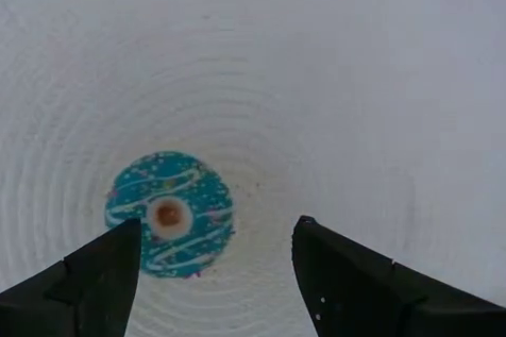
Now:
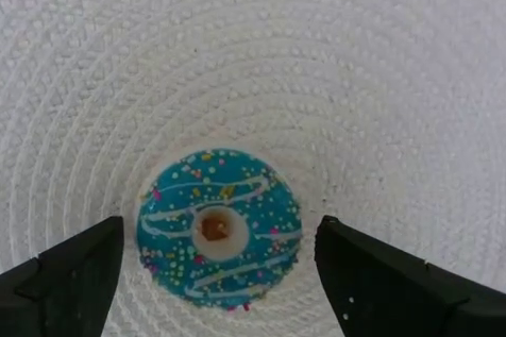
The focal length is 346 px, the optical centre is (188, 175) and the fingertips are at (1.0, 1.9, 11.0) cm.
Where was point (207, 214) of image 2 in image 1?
[160, 205]
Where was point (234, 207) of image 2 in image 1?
[177, 195]
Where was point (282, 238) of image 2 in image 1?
[217, 214]
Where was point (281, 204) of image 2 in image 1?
[211, 188]
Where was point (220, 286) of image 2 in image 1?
[174, 259]
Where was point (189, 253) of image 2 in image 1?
[147, 235]
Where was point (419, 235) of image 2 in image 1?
[338, 203]
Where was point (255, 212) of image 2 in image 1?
[193, 196]
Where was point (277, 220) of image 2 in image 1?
[211, 201]
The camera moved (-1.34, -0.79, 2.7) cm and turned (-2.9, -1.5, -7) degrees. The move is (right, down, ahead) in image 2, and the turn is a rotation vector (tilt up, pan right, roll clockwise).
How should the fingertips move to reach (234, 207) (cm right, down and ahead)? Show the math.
Match in image 1: (177, 195)
Lens distortion: small
With the camera's turn undone = (177, 195) rotated by (2.9, 1.5, 7) degrees = (185, 177)
Shift in x = 185 - 234 = -49 px
Pixels from centre = 185 - 188 = -3 px
Depth = (focal length × move right - pixels from centre × move ahead) / shift = (346 × (-1.34) - (-3) × 2.7) / (-49) = (-463.64 - (-8.1)) / (-49) = -455.54 / (-49) = 9.3 cm
Right of the camera = (x - centre x) × depth / focal length = (234 - 188) × 9.3 / 346 = 1.2 cm
Down from the camera = (y - centre y) × depth / focal length = (207 - 175) × 9.3 / 346 = 0.9 cm
Offset = (right, down, depth) - fingertips = (1.2, 0.9, 9.3) - (1.0, 1.9, 11.0) = (0.2, -1.0, -1.7) cm
Would the fingertips close on that exact spot? maybe
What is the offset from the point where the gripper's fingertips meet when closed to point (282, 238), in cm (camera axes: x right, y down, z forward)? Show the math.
Match in image 1: (217, 214)
Lens distortion: small
With the camera's turn undone = (217, 214) rotated by (2.9, 1.5, 7) degrees = (222, 200)
Shift in x = 222 - 282 = -60 px
Pixels from centre = 222 - 188 = 34 px
Depth = (focal length × move right - pixels from centre × move ahead) / shift = (346 × (-1.34) - 34 × 2.7) / (-60) = (-463.64 - 91.8) / (-60) = -555.44 / (-60) = 9.3 cm
Right of the camera = (x - centre x) × depth / focal length = (282 - 188) × 9.3 / 346 = 2.5 cm
Down from the camera = (y - centre y) × depth / focal length = (238 - 175) × 9.3 / 346 = 1.7 cm
Offset = (right, down, depth) - fingertips = (2.5, 1.7, 9.3) - (1.0, 1.9, 11.0) = (1.5, -0.2, -1.7) cm
Would the fingertips close on that exact spot? yes
